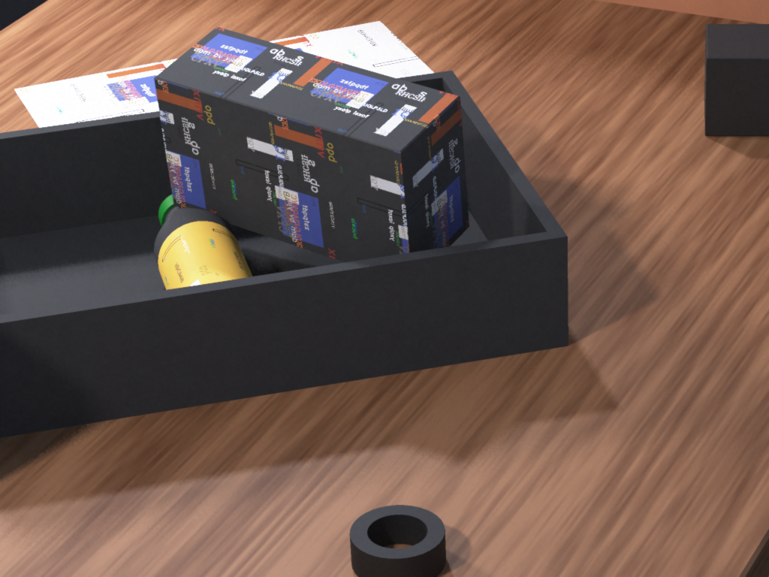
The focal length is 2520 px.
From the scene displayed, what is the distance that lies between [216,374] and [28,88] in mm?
504

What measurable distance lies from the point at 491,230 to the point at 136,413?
28.9 centimetres

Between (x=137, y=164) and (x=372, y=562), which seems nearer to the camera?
(x=372, y=562)

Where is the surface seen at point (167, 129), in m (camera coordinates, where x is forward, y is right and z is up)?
(1.584, -0.137, 0.100)

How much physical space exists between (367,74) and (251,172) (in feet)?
0.31

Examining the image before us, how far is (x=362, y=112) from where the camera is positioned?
151.3 cm

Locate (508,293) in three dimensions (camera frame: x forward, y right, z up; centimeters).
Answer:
(150.2, 7.4, -0.3)

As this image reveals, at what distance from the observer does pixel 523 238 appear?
58.81 inches

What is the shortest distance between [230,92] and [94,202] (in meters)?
0.19

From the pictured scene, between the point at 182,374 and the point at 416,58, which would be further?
the point at 416,58

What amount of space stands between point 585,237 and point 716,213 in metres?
0.09

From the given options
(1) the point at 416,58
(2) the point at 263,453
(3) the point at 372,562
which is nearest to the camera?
(3) the point at 372,562

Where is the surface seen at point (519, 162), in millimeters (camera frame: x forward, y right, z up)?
(1758, 94, 88)

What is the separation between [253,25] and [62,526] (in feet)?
2.33

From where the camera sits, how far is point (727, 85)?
176.2 cm

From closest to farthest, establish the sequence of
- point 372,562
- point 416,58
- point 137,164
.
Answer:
point 372,562, point 137,164, point 416,58

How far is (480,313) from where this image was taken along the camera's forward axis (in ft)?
4.93

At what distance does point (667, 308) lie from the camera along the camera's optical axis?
1.56 m

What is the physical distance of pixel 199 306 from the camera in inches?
57.29

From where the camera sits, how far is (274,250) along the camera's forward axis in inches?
64.95

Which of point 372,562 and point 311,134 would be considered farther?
point 311,134

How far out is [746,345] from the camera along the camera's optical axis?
1.52m

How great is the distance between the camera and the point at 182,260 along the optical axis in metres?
1.54
